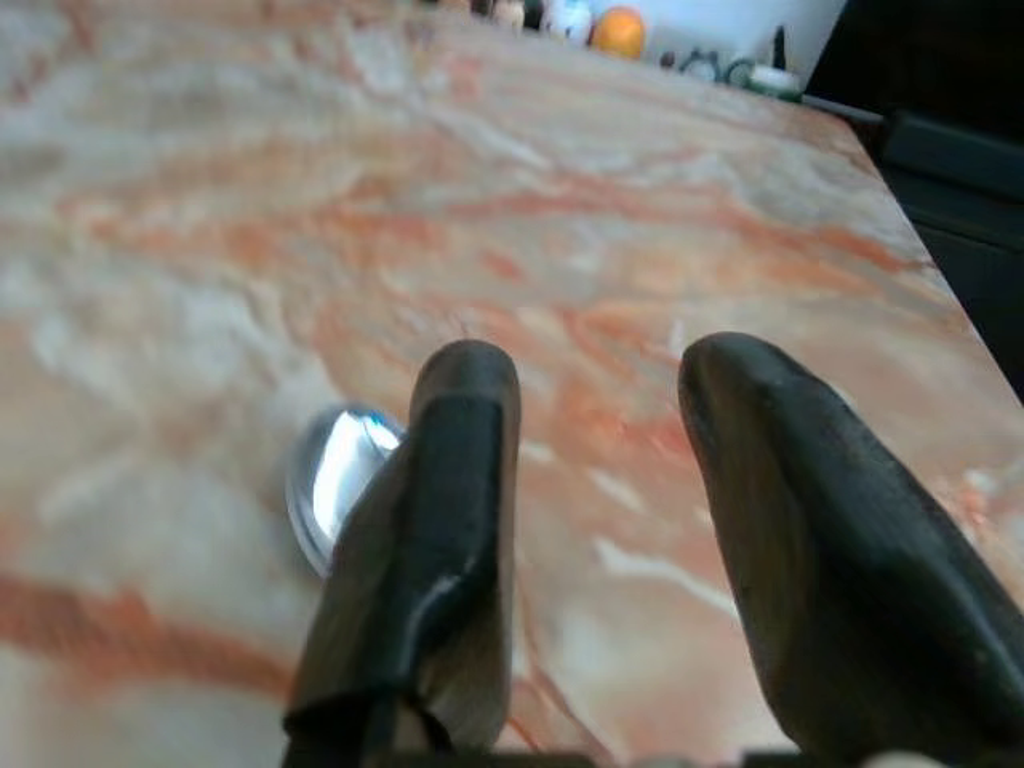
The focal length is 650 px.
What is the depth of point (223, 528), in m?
0.179
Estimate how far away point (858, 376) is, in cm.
30.4
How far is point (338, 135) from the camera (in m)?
0.403
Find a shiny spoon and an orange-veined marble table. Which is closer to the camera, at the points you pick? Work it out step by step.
Shiny spoon: at (333, 477), depth ~ 18.1 cm
Orange-veined marble table: at (671, 240), depth ~ 37.8 cm
Comparison: 18.1 < 37.8
Closer: shiny spoon
